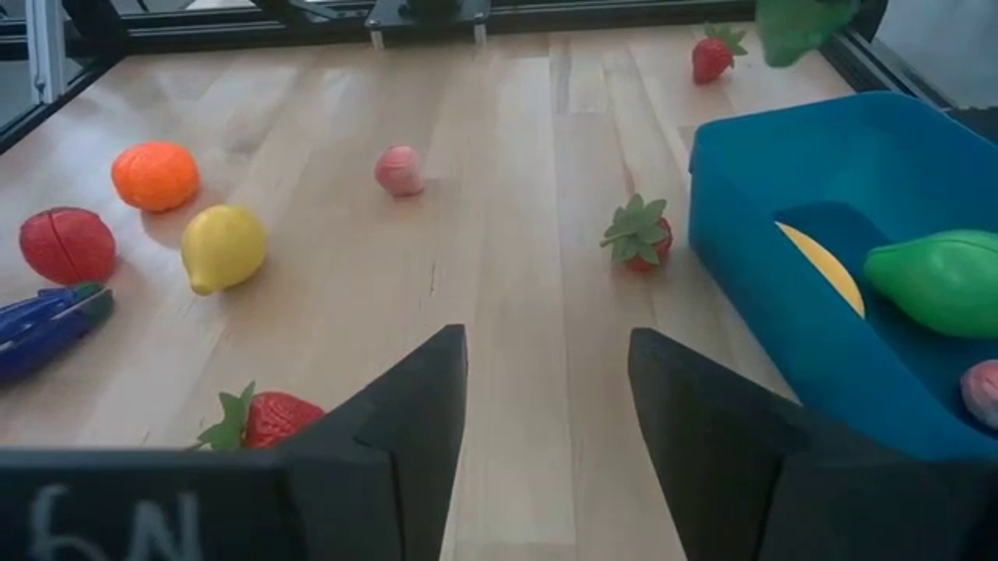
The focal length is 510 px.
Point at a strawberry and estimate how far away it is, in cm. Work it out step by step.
Pixel: (719, 47)
Opposite edges: (693, 53), (746, 53)
Span in pixels = 746 - 693 = 53 px
Physical span ≈ 4.5 cm
Distance = focal length × physical span / span in pixels = 510 × 4.5 / 53 = 43.3 cm
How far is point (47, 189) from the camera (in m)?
0.391
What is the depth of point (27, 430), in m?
0.246
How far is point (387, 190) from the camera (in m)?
0.347
